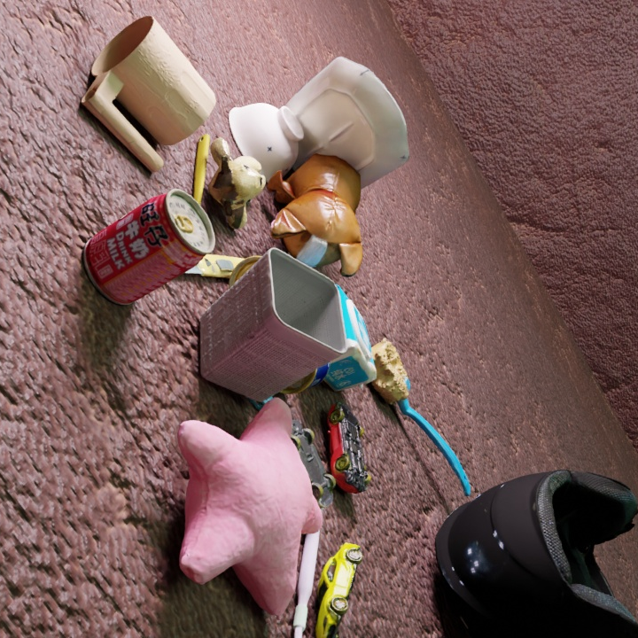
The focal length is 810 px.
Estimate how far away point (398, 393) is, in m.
1.08
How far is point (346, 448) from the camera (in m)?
0.89
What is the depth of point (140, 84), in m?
0.79
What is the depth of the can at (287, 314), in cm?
84.9
